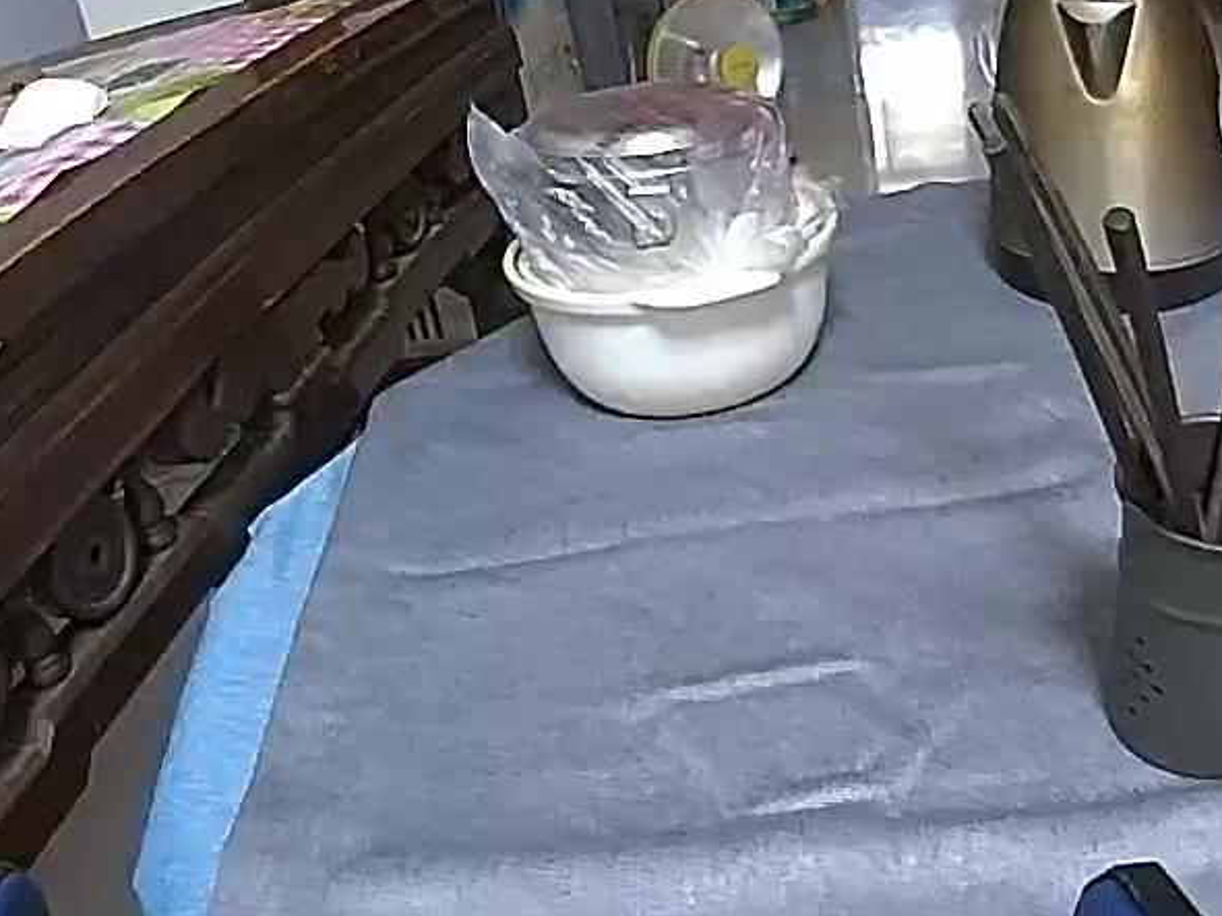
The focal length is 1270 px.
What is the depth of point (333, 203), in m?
0.761
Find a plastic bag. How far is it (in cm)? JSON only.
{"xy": [652, 185], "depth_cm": 59.5}
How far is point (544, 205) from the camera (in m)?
0.624
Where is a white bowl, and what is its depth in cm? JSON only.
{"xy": [720, 354], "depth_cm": 63.5}
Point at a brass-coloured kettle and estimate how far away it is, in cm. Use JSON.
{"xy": [1111, 73], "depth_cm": 60.5}
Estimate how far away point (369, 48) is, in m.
0.792
